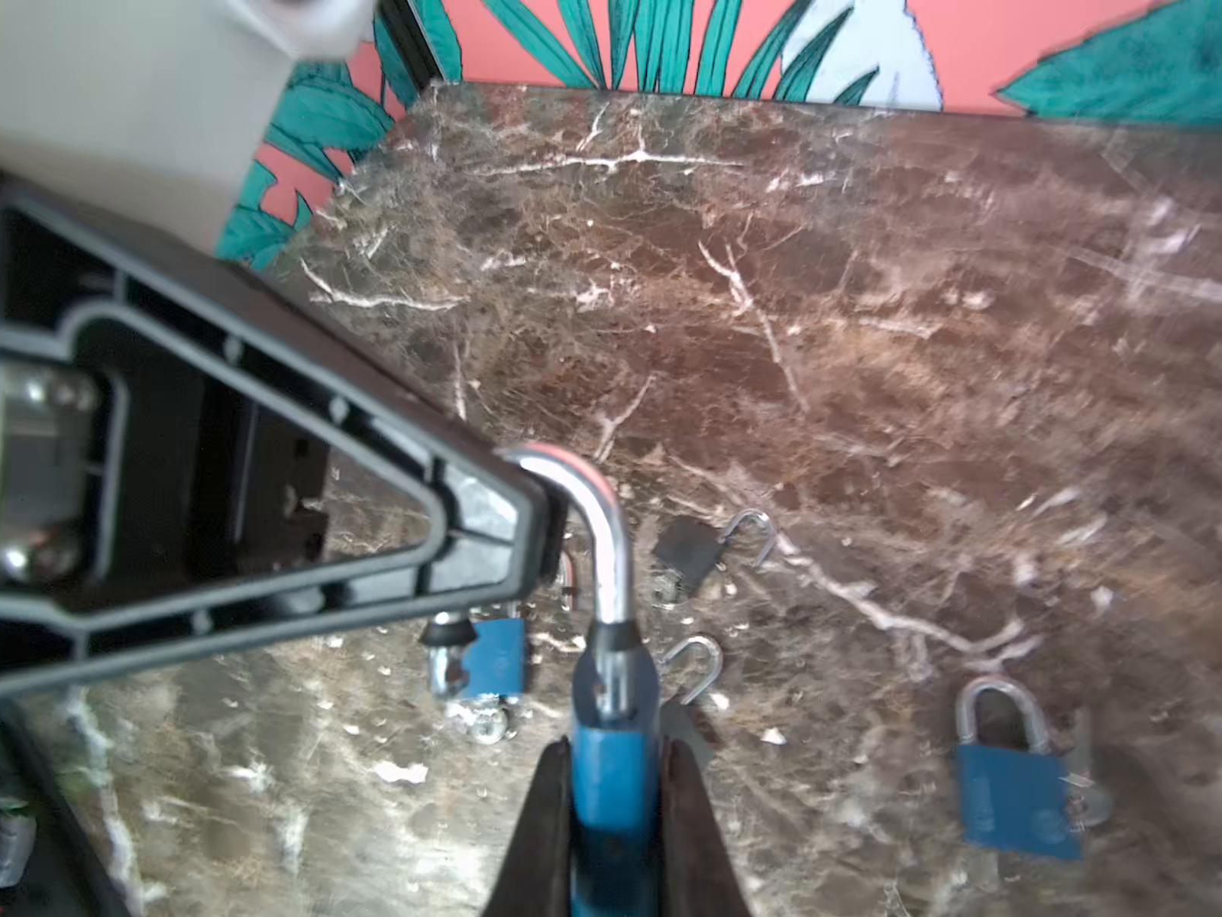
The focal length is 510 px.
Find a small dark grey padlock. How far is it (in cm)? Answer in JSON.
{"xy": [674, 717], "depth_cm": 25.3}
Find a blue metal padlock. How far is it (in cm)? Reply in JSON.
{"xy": [1015, 785], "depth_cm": 20.7}
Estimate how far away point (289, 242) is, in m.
0.573
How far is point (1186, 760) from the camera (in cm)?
20.7
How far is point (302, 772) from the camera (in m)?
0.301
